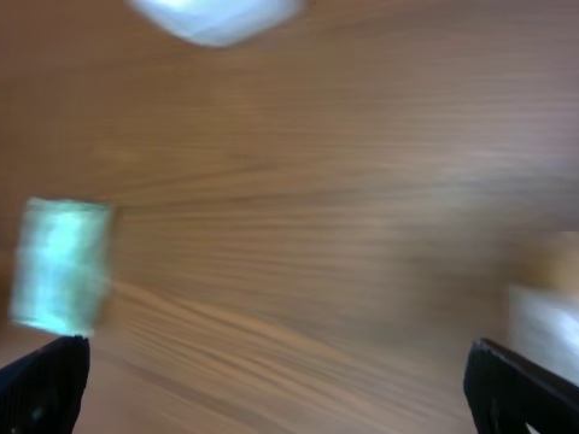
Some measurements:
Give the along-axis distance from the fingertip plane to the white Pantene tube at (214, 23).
Estimated 0.252 m.

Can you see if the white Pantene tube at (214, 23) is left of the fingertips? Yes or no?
yes

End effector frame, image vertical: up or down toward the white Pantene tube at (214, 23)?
Up, in its own frame.

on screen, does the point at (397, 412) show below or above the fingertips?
In the picture, the point at (397, 412) is below the fingertips.

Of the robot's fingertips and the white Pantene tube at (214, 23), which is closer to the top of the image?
The white Pantene tube at (214, 23) is nearer the top of the image than the robot's fingertips.

